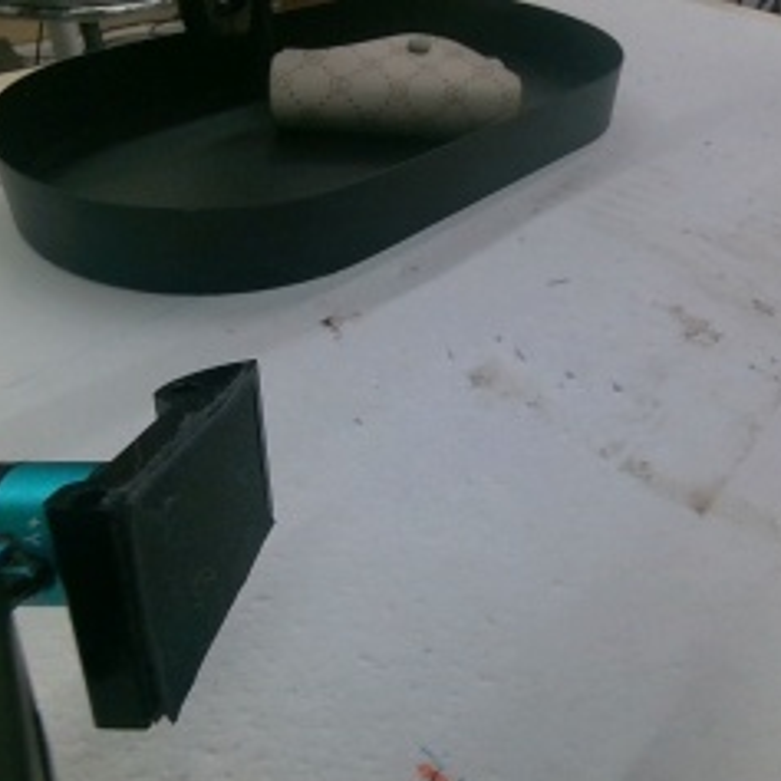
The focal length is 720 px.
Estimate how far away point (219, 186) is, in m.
0.278
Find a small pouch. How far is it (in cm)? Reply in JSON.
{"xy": [410, 84], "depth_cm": 30.4}
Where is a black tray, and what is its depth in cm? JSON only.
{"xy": [285, 209], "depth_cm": 21.6}
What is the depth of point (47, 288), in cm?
22.4
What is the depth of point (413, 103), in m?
0.306
